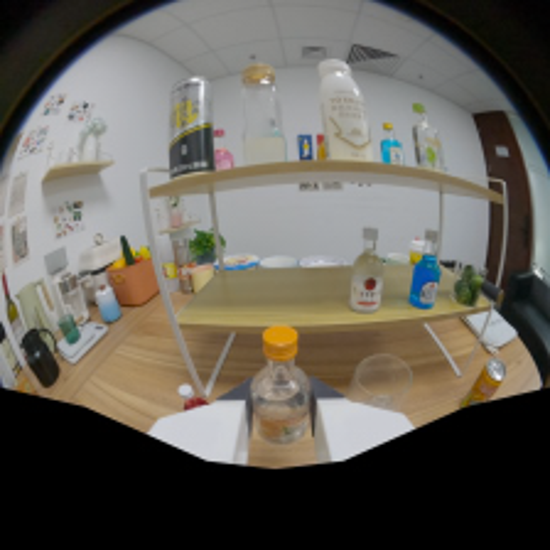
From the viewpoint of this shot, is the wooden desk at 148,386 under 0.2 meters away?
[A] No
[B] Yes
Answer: A
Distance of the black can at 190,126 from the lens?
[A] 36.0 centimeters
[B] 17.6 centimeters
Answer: B
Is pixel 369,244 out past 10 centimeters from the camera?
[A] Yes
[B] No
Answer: A
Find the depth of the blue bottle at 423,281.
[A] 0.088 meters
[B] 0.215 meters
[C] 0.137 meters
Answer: B
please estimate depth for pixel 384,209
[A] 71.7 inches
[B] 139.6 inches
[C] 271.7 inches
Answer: A
